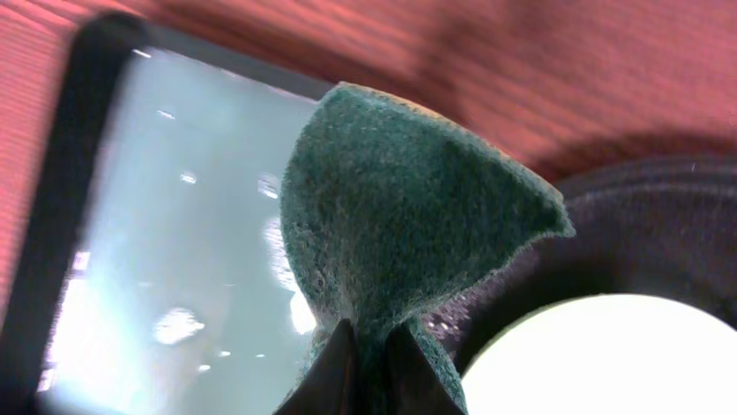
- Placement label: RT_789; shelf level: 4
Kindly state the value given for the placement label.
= The placement label is RT_789.
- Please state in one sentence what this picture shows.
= The picture shows a dark green, soft-looking piece of material at the tips of a black gripper, above a reddish wood-like surface with other items on it.
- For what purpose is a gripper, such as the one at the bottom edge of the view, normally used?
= It is normally used for grasping and holding objects.
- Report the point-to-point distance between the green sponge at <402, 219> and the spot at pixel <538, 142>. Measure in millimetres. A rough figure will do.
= 160
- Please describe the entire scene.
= A dark green, soft-looking item is in the foreground, with black gripper tips at the bottom edge of the view. Behind it on the left is a shiny, pale grey surface with a black border, and on the right is a dark, rounded object with a white, rounded object in front of it. These items rest on a reddish surface with a wood-like grain.
